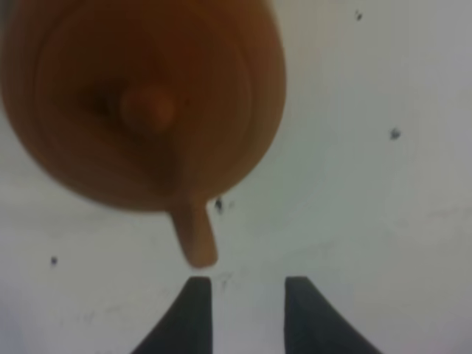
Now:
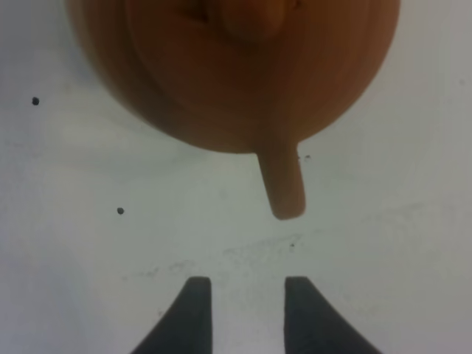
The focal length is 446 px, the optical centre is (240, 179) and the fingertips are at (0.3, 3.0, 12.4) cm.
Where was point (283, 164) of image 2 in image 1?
[191, 223]
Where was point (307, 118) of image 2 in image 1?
[209, 183]
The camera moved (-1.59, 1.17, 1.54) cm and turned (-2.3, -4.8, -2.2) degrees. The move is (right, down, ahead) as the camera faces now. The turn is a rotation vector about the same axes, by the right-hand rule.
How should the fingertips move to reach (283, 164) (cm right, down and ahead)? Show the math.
Same point in image 1: (191, 223)
Lens distortion: small
With the camera's turn undone = (191, 223) rotated by (2.3, 4.8, 2.2) degrees = (227, 204)
Shift in x = 227 - 283 = -56 px
Pixels from centre = 227 - 240 = -13 px
Depth = (focal length * move right - pixels from centre * move ahead) / shift = (446 * (-1.59) - (-13) * 1.54) / (-56) = (-709.14 - (-20.02)) / (-56) = -689.12 / (-56) = 12.3 cm
Right of the camera = (x - centre x) * depth / focal length = (283 - 240) * 12.3 / 446 = 1.2 cm
Down from the camera = (y - centre y) * depth / focal length = (164 - 179) * 12.3 / 446 = -0.4 cm
From the fingertips = (right, down, depth) - fingertips = (1.2, -0.4, 12.3) - (0.3, 3.0, 12.4) = (0.9, -3.4, -0.1) cm
If I closed now, would that point be between the fingertips? no
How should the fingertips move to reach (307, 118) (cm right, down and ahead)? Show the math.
Same point in image 1: (209, 183)
Lens distortion: small
With the camera's turn undone = (209, 183) rotated by (2.3, 4.8, 2.2) degrees = (247, 165)
Shift in x = 247 - 307 = -60 px
Pixels from centre = 247 - 240 = 7 px
Depth = (focal length * move right - pixels from centre * move ahead) / shift = (446 * (-1.59) - 7 * 1.54) / (-60) = (-709.14 - 10.78) / (-60) = -719.92 / (-60) = 12.0 cm
Right of the camera = (x - centre x) * depth / focal length = (307 - 240) * 12.0 / 446 = 1.8 cm
Down from the camera = (y - centre y) * depth / focal length = (118 - 179) * 12.0 / 446 = -1.6 cm
From the fingertips = (right, down, depth) - fingertips = (1.8, -1.6, 12.0) - (0.3, 3.0, 12.4) = (1.5, -4.6, -0.4) cm
If I closed now, would that point be between the fingertips? no
